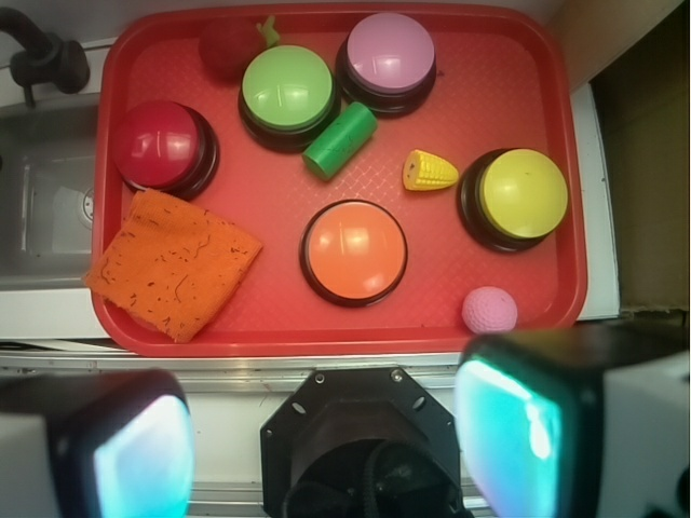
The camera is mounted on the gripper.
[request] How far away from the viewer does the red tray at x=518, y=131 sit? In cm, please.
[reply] 31.2
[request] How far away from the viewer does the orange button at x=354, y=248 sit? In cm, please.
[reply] 26.8
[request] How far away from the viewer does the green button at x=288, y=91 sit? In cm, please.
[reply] 27.3
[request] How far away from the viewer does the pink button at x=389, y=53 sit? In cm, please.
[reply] 27.7
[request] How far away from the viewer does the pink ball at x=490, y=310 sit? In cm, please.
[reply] 26.2
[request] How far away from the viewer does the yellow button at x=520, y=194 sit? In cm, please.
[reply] 26.9
